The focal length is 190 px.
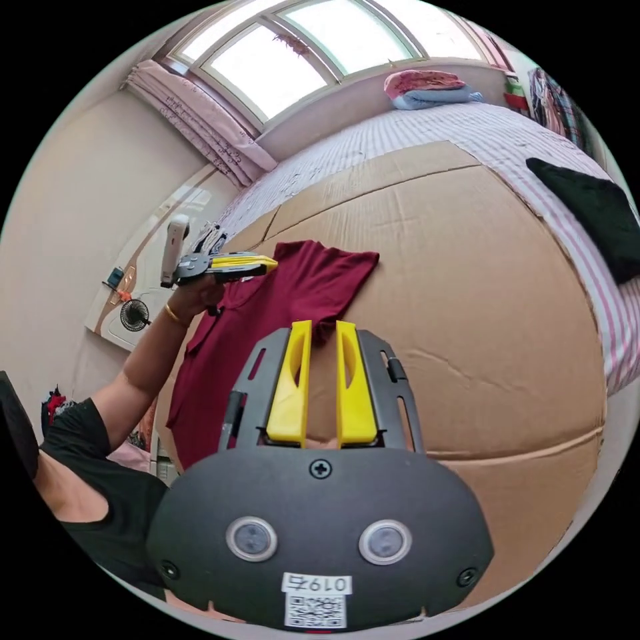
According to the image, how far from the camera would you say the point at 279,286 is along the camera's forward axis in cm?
41.7

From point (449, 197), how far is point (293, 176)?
118.9 centimetres

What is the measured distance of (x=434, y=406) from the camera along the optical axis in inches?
6.59

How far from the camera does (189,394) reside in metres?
0.462

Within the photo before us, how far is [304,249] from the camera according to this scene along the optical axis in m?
0.415

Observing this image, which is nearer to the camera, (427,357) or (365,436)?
(365,436)

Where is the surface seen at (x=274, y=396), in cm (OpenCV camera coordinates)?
(-1.9, 2.9, 7.2)

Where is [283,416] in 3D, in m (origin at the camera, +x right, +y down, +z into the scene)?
(-0.014, 0.034, 0.065)

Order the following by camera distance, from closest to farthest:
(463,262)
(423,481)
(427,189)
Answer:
(423,481), (463,262), (427,189)

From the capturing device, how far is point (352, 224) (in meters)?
0.390

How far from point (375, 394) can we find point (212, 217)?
2369mm

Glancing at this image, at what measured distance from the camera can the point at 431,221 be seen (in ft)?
0.890

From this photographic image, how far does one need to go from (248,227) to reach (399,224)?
0.870m

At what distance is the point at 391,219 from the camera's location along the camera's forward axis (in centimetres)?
32.7

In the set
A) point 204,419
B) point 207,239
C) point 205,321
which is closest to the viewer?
point 204,419

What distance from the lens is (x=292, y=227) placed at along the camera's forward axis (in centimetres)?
55.6

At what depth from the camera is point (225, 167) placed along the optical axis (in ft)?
5.438

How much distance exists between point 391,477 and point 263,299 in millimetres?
435

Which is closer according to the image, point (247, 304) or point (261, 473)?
point (261, 473)

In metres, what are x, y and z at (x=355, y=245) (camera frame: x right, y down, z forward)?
(0.070, -0.159, 0.352)

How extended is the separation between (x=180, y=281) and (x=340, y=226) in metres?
0.363

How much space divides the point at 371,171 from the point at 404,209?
0.959 feet

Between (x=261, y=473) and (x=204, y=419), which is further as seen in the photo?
(x=204, y=419)
